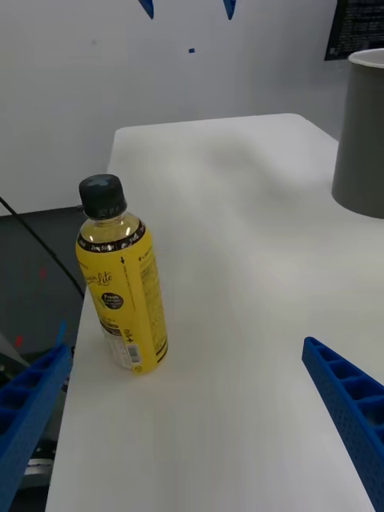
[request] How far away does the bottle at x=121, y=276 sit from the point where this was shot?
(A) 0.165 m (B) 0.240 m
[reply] B
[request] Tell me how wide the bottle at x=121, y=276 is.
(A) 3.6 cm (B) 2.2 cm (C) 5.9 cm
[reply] C
